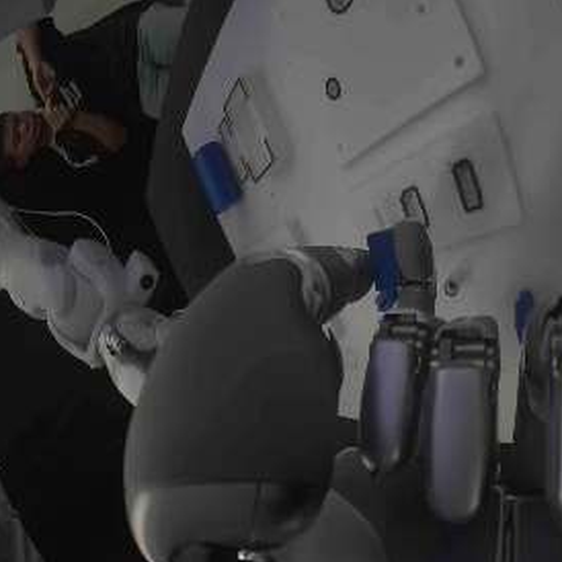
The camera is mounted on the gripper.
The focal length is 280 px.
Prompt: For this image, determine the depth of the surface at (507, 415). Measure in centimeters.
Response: 15.7 cm from the camera.

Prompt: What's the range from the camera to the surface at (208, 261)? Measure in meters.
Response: Depth: 0.478 m.

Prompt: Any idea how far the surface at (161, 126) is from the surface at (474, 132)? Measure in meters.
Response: 0.470 m or so.

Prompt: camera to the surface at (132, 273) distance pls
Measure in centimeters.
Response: It's about 32.8 cm away.

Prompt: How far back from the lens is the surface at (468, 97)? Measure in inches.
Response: It's 4.5 in away.

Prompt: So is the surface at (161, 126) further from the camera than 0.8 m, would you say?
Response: no

